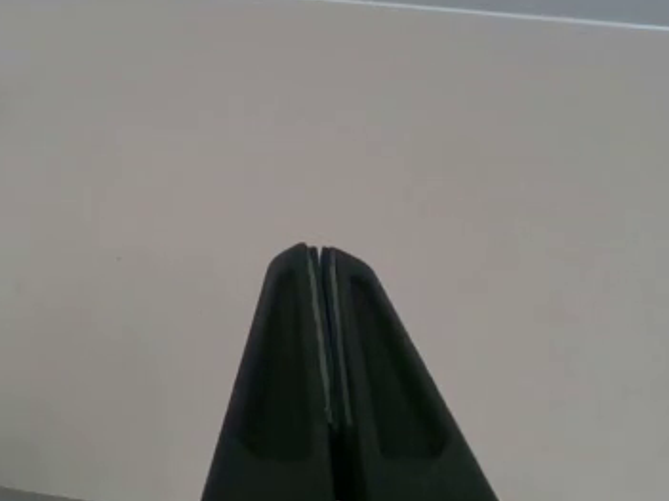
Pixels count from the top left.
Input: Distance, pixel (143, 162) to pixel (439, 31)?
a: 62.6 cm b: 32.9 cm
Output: b
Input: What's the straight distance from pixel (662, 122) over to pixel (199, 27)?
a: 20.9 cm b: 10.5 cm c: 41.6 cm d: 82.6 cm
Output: c
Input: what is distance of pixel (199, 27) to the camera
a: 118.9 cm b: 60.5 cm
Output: b
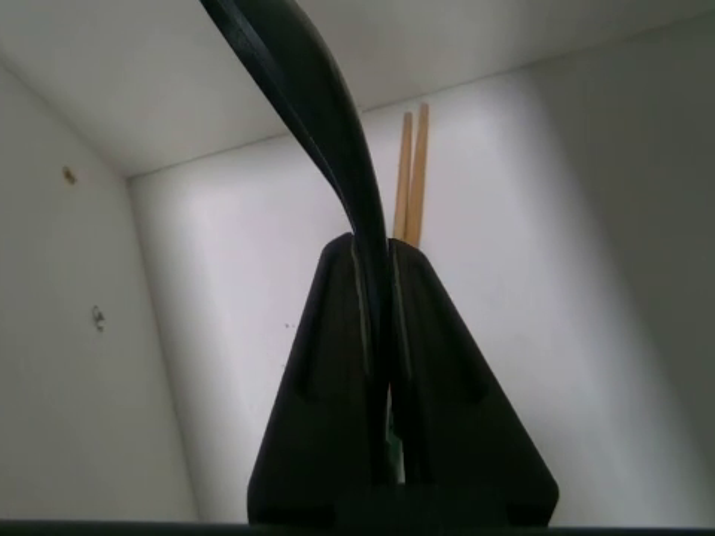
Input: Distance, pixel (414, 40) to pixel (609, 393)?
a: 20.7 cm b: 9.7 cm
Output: a
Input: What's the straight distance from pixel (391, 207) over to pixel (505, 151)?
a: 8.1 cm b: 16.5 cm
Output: a
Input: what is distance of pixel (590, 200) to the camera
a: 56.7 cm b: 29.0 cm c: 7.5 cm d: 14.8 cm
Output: b
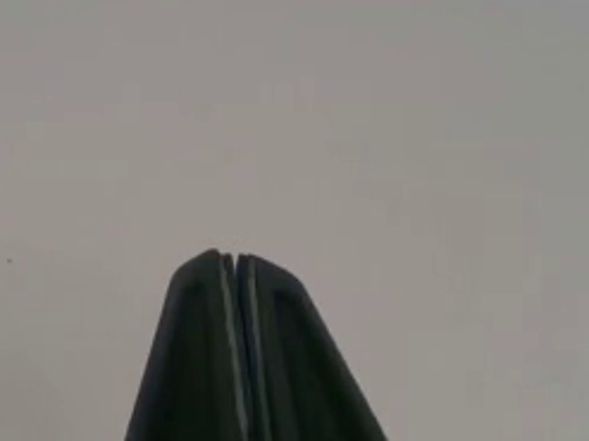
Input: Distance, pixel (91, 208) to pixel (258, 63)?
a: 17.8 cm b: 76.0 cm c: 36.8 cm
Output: a
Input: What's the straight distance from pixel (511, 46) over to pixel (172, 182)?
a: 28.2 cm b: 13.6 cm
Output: a
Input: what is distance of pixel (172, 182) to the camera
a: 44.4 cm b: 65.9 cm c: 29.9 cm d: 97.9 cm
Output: a
